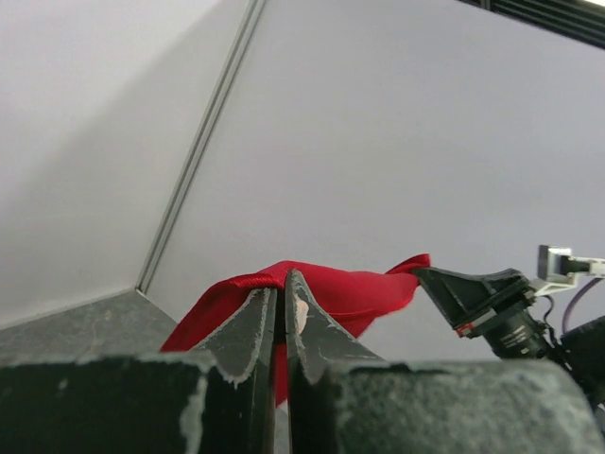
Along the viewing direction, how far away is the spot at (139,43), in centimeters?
74.9 centimeters
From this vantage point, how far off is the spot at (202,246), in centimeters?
106.2 centimeters
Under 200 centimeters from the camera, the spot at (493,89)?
Yes
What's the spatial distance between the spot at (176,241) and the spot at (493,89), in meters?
0.826 meters
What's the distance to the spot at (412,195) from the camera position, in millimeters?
849 millimeters
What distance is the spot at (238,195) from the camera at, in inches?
39.8 inches
